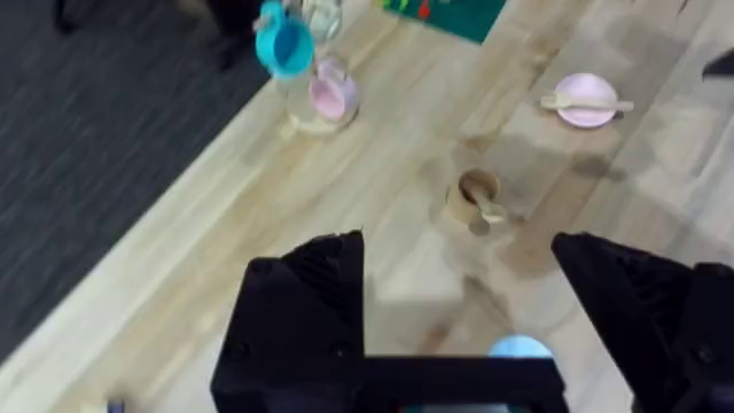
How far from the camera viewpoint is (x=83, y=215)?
1271 millimetres

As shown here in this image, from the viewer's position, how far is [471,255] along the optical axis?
1.207 feet

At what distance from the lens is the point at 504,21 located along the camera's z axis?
55.9 cm

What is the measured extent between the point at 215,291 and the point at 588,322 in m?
0.293

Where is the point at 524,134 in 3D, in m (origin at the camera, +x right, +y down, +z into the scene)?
(0.194, -0.091, 0.504)

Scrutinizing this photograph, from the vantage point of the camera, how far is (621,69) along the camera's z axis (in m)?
0.517

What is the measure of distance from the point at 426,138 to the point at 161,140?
125.1cm

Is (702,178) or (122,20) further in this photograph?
(122,20)

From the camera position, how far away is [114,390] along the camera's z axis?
0.897 feet

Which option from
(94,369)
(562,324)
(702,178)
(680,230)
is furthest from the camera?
(702,178)

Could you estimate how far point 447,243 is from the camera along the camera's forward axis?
379mm

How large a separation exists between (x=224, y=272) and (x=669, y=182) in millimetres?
470

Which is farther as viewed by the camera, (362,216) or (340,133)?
(340,133)

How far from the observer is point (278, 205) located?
41.0cm

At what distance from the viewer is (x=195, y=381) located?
0.917ft

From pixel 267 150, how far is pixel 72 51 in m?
1.784

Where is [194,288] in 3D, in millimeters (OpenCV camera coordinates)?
(-136, 63, 336)
